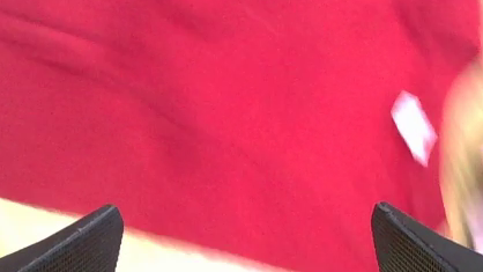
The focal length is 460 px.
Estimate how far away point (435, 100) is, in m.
0.35
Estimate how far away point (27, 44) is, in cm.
29.0
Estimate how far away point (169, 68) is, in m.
0.31
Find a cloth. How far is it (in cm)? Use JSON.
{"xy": [185, 50], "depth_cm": 31.1}
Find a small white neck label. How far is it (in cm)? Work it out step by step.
Pixel: (411, 122)
Edge pixels: (399, 96), (429, 157)
Size in the image = √((429 - 399)² + (157 - 96)²) = 68 px
Actual size ≈ 5.3 cm
Depth = focal length × actual size / size in the image = 460 × 5.3 / 68 = 35.9 cm
